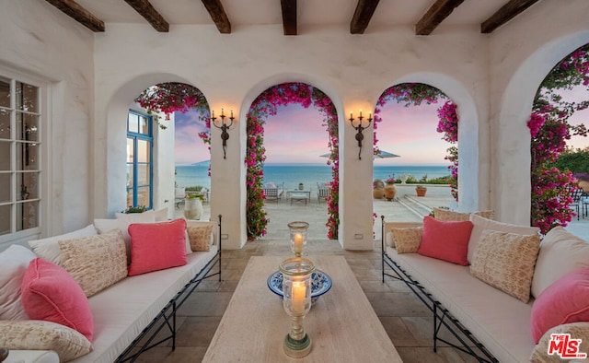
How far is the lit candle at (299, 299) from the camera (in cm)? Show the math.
Opposite edges: (299, 281), (297, 314)
True size ≈ 15.9 cm
Apparent size = √((299 − 297)² + (314 − 281)²) = 33 px
Focal length ≈ 240 px
Depth = focal length × true size / apparent size = 240 × 15.9 / 33 = 115.6 cm
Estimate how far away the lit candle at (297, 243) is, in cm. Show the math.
Opposite edges: (298, 233), (298, 254)
True size ≈ 16.4 cm
Apparent size = 254 − 233 = 21 px
Depth = focal length × true size / apparent size = 240 × 16.4 / 21 = 187.4 cm
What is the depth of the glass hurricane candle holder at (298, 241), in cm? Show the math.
Opposite edges: (298, 220), (298, 257)
True size ≈ 28.6 cm
Apparent size = 257 − 220 = 37 px
Depth = focal length × true size / apparent size = 240 × 28.6 / 37 = 185.5 cm
